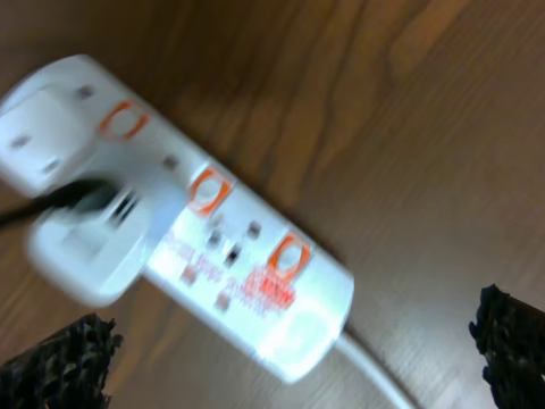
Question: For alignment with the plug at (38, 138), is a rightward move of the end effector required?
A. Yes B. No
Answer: B

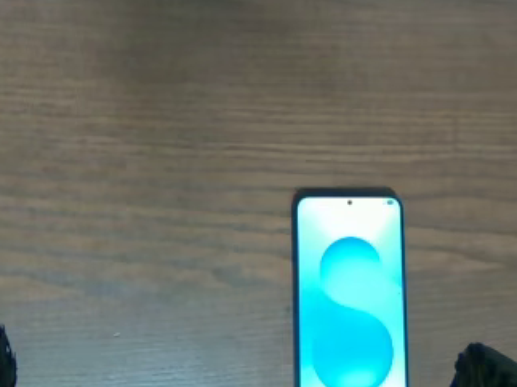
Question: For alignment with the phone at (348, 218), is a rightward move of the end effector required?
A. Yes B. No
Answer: A

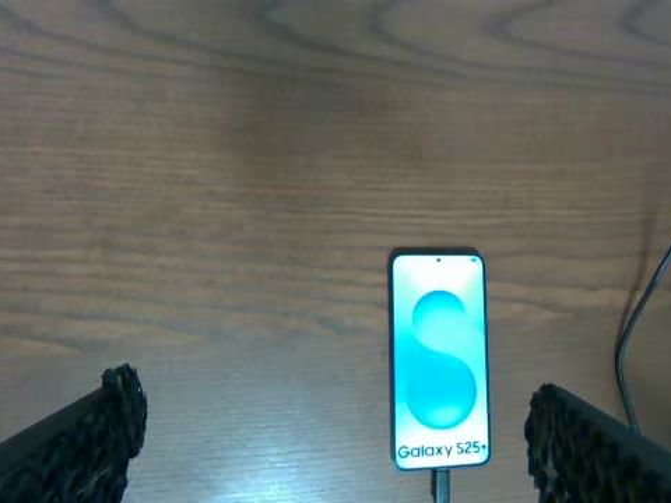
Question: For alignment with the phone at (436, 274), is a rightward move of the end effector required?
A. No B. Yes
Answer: B

